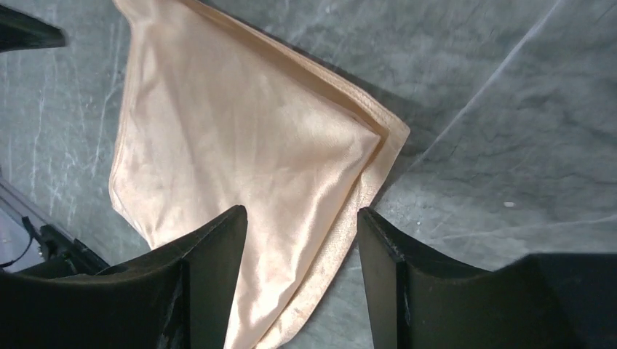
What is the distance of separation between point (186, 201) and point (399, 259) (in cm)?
25.6

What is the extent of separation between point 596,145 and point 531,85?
38 mm

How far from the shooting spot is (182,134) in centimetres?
27.8

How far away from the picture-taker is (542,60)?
0.465 feet

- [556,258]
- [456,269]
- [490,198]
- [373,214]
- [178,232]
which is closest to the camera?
[556,258]

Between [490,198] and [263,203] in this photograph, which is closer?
[490,198]

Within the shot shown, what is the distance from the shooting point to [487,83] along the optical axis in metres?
0.154

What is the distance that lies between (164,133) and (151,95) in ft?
0.121

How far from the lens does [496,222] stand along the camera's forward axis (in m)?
0.165

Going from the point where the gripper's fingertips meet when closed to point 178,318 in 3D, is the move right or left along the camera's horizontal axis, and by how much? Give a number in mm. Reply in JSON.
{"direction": "left", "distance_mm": 27}

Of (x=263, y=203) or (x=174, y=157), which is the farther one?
(x=174, y=157)

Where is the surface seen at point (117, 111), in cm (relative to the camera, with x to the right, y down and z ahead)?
(-20.4, -6.4, 32.5)

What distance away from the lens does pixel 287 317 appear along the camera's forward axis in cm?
24.9

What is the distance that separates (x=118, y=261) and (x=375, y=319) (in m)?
0.396

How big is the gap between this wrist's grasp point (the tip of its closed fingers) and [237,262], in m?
0.037

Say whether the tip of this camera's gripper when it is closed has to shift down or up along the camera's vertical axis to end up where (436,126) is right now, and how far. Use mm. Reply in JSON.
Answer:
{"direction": "up", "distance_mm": 44}

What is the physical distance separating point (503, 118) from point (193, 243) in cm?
15.1

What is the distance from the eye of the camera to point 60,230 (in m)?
0.470

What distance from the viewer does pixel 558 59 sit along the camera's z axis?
0.139 metres

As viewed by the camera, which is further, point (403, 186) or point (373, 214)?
point (403, 186)

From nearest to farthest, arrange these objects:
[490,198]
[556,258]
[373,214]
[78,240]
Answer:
[556,258] → [373,214] → [490,198] → [78,240]

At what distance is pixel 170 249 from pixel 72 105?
38.4 cm

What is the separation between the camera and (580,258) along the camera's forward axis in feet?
0.111

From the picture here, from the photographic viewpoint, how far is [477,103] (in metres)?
0.158

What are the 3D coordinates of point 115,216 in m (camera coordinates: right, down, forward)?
(-0.237, 0.052, 0.374)

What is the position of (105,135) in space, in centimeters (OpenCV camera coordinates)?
(-23.2, -4.2, 34.7)

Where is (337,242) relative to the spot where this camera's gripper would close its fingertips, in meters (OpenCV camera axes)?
(0.022, 0.029, 0.069)
